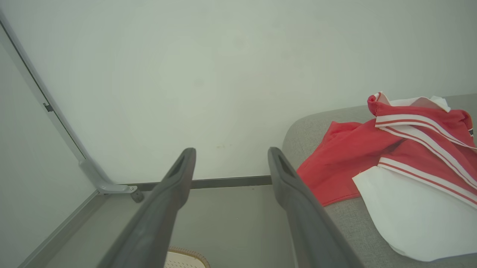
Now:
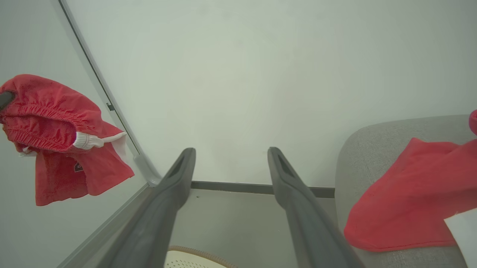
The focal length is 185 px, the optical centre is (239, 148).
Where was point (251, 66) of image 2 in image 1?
[201, 64]
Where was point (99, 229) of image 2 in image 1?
[43, 245]
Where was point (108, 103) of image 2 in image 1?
[45, 103]
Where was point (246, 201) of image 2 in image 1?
[205, 196]
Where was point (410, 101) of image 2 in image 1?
[335, 95]
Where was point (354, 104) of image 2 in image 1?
[293, 99]
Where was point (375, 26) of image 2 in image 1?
[304, 32]
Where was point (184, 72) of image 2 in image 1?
[133, 69]
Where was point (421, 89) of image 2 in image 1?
[343, 85]
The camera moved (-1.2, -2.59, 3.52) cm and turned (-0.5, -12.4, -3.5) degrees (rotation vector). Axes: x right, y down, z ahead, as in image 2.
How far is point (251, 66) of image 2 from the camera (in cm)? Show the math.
Match in image 1: (201, 64)
Lens distortion: small
Corrected for the turn = (201, 64) rotated by (0.5, 12.4, 3.5) degrees = (247, 63)
Disparity in x = 247 - 251 = -4 px, too small to triangulate
Depth by eye ≈ 52.8 cm
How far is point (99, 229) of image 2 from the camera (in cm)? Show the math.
Match in image 1: (43, 245)
Lens distortion: too large to triangulate
Depth by eye ≈ 73.3 cm
